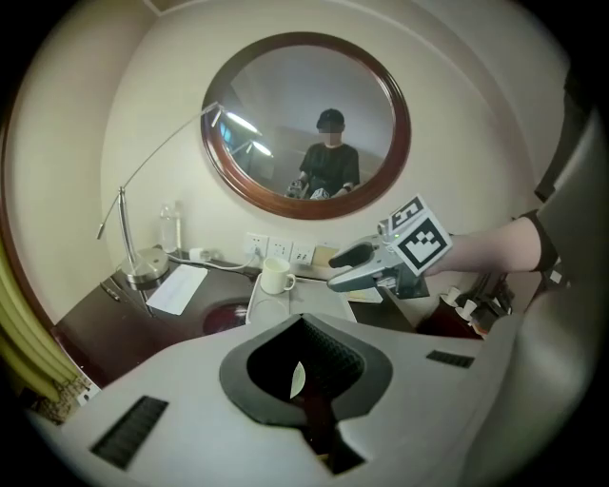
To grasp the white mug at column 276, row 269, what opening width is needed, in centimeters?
Somewhere near 9.8 cm.
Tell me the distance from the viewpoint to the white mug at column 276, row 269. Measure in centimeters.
It's roughly 44.6 cm from the lens.
